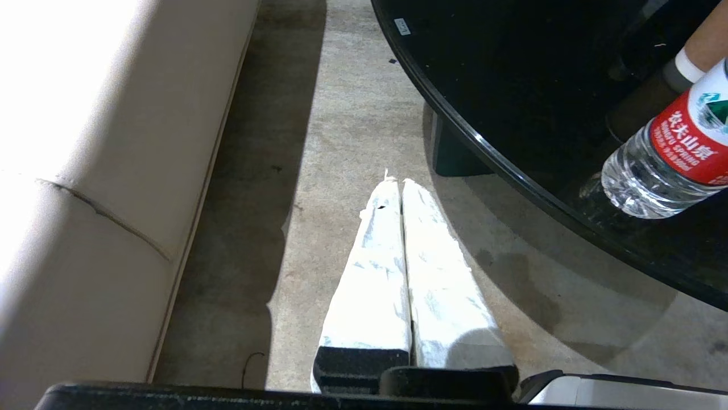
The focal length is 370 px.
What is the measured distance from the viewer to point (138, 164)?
40.9 centimetres

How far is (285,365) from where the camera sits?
0.64 m

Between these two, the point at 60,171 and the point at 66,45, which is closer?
the point at 60,171

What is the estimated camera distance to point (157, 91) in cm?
43.0

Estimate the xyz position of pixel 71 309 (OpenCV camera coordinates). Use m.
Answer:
(-0.262, 0.087, 0.329)

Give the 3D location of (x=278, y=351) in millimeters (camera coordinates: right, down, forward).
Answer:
(-150, 244, 648)

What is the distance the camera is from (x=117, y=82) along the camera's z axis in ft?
1.20

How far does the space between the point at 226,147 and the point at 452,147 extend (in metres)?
0.49

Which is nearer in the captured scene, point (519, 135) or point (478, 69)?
point (519, 135)

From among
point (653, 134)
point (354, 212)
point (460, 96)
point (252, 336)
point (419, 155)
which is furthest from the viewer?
point (419, 155)

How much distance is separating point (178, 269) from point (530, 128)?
0.50 m

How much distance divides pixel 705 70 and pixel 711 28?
0.124 ft

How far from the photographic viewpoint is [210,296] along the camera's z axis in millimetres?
680

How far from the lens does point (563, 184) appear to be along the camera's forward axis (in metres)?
0.31

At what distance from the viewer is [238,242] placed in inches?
28.60

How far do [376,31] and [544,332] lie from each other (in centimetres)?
84.0

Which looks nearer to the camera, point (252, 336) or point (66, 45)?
point (66, 45)

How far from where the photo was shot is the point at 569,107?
35.2 centimetres

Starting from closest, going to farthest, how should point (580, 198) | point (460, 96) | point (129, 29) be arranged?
point (580, 198), point (460, 96), point (129, 29)

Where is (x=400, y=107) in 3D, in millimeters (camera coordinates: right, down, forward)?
(88, -253, 890)

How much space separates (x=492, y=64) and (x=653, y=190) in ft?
0.61

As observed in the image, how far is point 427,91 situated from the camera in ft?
1.16

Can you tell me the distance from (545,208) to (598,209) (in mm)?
39
